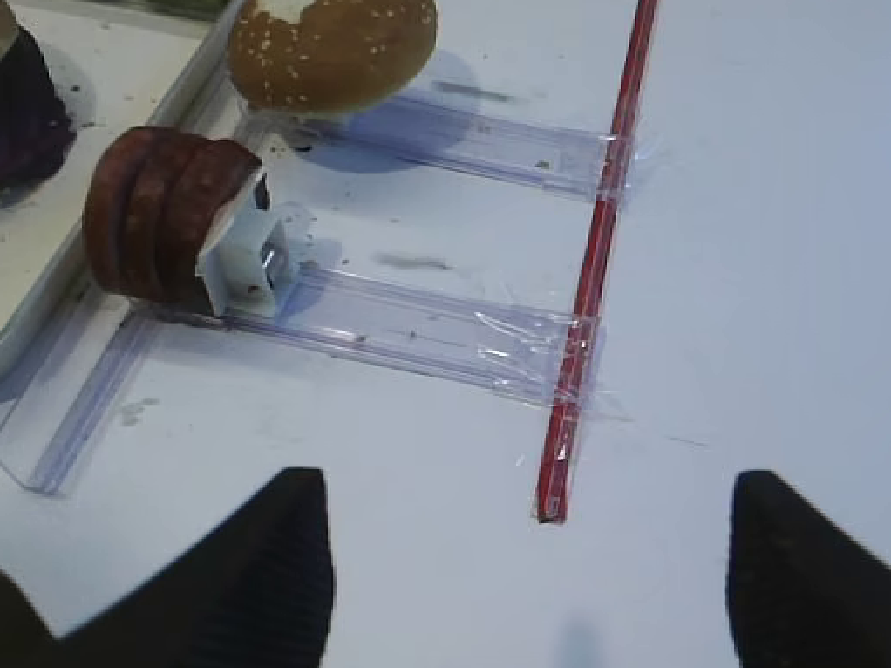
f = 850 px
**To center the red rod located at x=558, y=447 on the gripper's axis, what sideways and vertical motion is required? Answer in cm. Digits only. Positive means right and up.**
(1.1, -9.2)

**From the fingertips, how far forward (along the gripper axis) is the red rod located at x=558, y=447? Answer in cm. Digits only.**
17.2

